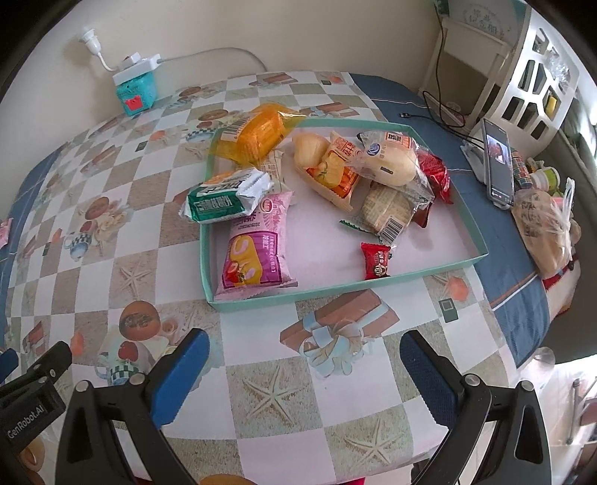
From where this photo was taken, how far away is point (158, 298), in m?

0.186 m

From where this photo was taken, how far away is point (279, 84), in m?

0.375 m

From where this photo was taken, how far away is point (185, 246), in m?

0.210 m

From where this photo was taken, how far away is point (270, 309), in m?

0.190 m

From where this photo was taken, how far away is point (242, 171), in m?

0.189 m

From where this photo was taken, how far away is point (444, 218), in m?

0.247 m

